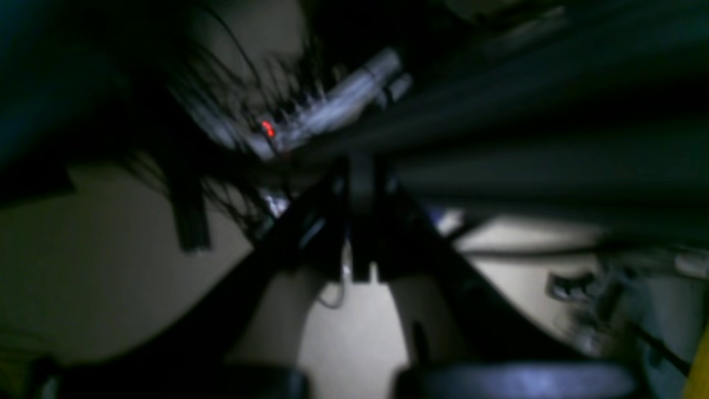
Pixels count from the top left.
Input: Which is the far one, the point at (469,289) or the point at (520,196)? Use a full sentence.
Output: Of the two, the point at (469,289) and the point at (520,196), the farther is the point at (520,196).
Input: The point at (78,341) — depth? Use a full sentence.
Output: The camera sees the point at (78,341) at a depth of 69.8 cm.
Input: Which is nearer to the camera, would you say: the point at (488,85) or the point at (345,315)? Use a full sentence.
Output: Between the point at (488,85) and the point at (345,315), the one that comes first in depth is the point at (488,85).
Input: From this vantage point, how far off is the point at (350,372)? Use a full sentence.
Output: The point at (350,372) has a depth from the camera of 98.2 cm.
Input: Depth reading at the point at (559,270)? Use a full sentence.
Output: The distance between the camera and the point at (559,270) comes out to 137.6 cm.
